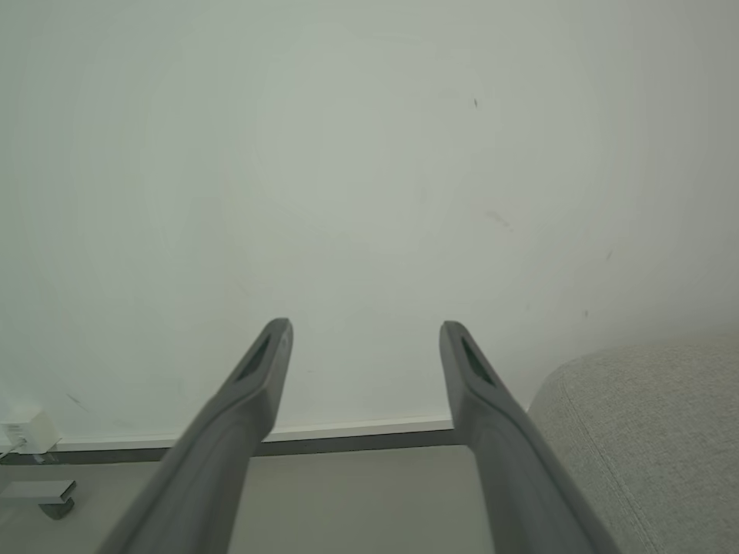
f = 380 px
Point [319, 217] is at a depth of 0.597 meters.
Between point [445, 27] and point [323, 218], the one that comes first in depth is point [445, 27].
Point [615, 201] appears at a camera distance of 0.543 meters.
